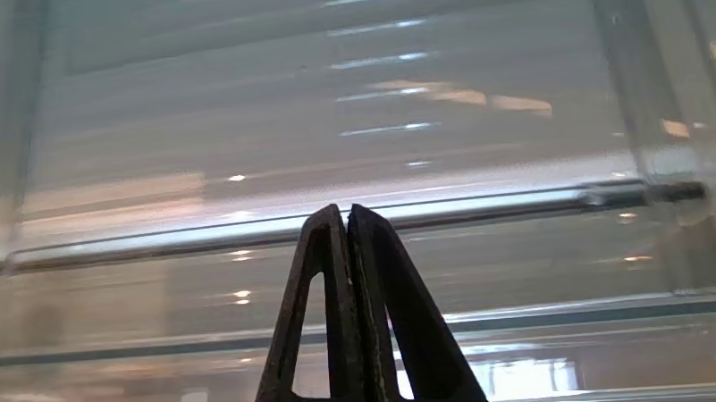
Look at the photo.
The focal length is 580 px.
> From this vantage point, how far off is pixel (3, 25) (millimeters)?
I'd estimate 392 millimeters.
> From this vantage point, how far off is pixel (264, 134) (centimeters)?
Approximately 38 centimeters.
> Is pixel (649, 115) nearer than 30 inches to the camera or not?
Yes
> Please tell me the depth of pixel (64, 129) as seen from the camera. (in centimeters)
Around 39 centimeters.
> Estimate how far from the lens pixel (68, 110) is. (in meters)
Around 0.40 meters.
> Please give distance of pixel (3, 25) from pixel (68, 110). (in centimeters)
I get 8 centimeters.
